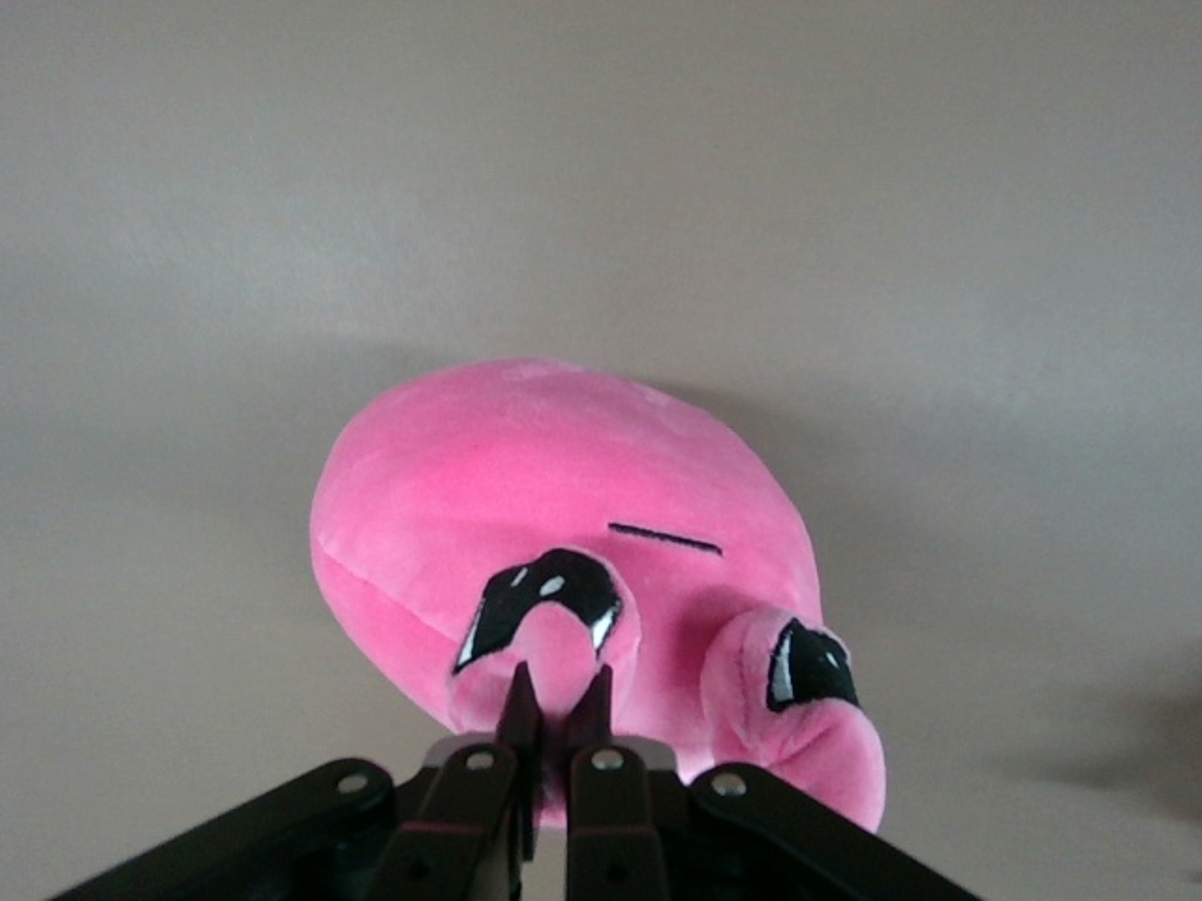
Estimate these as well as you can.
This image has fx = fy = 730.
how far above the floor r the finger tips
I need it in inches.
The tips are 9.9 inches up.
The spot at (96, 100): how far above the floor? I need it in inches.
Its height is 0.0 inches.
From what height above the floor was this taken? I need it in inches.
It's 15.9 inches up.
